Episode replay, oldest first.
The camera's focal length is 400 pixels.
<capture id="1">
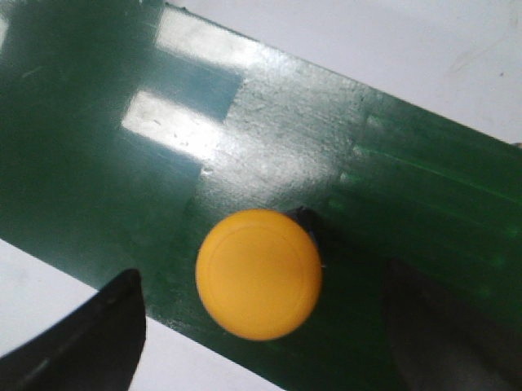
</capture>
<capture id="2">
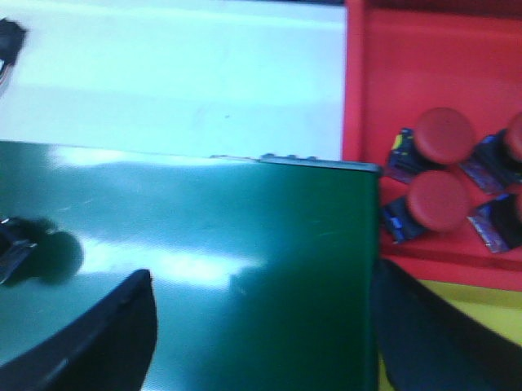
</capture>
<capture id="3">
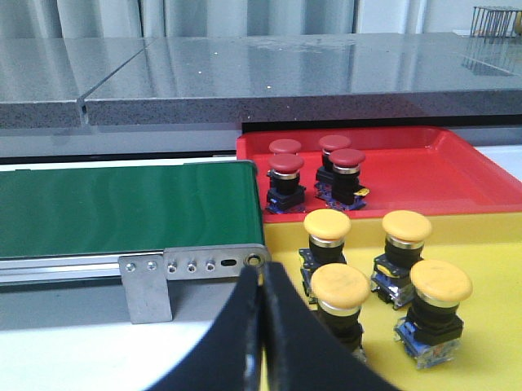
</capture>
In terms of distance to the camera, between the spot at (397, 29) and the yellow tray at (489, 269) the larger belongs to the spot at (397, 29).
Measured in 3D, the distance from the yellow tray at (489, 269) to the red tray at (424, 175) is 0.20 m.
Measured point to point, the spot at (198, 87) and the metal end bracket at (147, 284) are 0.38 m apart.
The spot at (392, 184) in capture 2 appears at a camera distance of 0.32 m.
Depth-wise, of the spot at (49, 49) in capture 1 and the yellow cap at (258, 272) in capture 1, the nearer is the yellow cap at (258, 272) in capture 1.
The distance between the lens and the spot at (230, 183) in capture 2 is 0.26 m.
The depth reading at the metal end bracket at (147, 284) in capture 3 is 0.31 m.
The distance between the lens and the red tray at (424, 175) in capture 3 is 0.55 m.
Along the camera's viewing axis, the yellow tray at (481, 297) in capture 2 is 0.29 m out.
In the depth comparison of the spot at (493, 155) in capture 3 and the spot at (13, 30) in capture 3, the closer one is the spot at (493, 155) in capture 3.
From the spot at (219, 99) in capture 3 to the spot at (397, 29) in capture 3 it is 0.81 m.
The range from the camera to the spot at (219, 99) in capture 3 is 0.57 m.
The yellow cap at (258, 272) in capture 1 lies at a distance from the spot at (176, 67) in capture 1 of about 0.14 m.
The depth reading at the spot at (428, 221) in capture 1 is 0.19 m.
